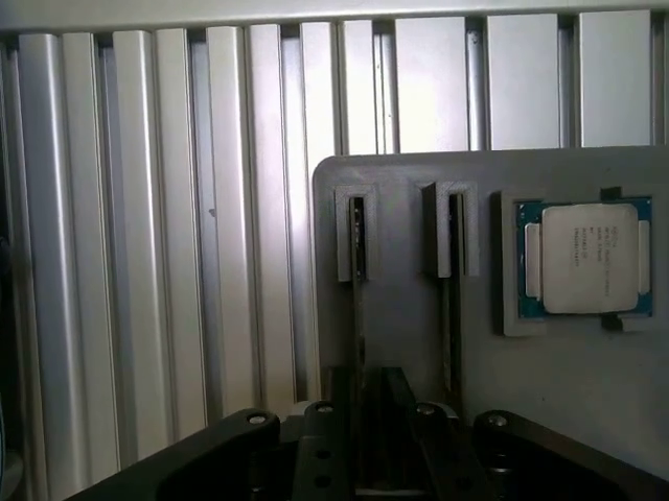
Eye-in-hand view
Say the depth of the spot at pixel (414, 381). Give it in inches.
6.8 inches
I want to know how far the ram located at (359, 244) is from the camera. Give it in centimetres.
15.4 centimetres
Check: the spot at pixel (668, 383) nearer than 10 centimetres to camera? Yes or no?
no
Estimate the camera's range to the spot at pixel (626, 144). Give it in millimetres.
176 millimetres
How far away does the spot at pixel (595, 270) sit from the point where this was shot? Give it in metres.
0.157 metres
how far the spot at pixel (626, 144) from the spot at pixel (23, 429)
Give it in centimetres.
29.4 centimetres
